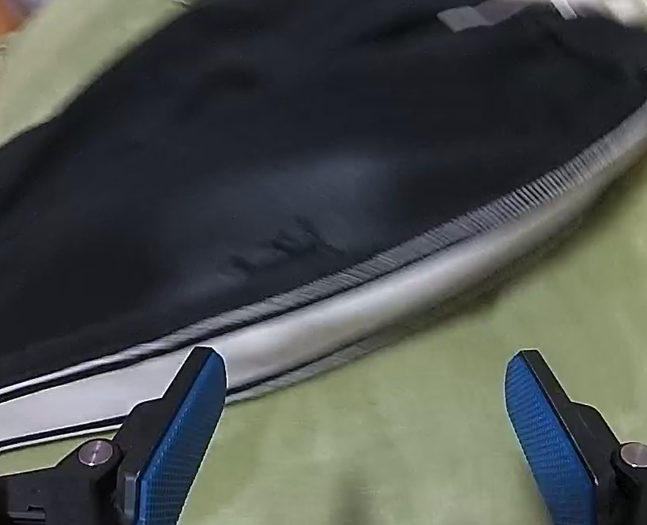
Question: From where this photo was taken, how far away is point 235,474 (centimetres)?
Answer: 21.6 centimetres.

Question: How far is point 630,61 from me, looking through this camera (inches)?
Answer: 7.9 inches.

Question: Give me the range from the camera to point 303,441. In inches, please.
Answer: 8.4 inches.

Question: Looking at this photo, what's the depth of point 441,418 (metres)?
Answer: 0.197 metres.

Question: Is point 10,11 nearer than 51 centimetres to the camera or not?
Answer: No.

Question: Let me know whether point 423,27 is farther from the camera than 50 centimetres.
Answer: No.

